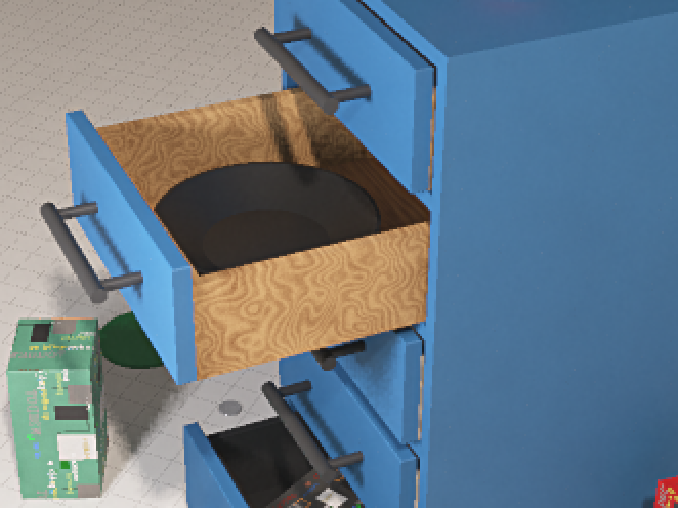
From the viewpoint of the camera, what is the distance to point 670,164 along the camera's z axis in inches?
40.86

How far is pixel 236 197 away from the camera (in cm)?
114.1

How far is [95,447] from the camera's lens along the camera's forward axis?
131.8 centimetres

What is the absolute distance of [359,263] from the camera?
3.259ft

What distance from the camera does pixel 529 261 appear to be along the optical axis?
1.03 metres

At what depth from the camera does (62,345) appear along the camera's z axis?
1303 millimetres

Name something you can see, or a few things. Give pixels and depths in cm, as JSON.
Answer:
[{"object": "plate", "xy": [263, 214], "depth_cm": 113.5}]

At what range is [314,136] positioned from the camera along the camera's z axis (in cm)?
117.9

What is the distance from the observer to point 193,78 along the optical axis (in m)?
1.99
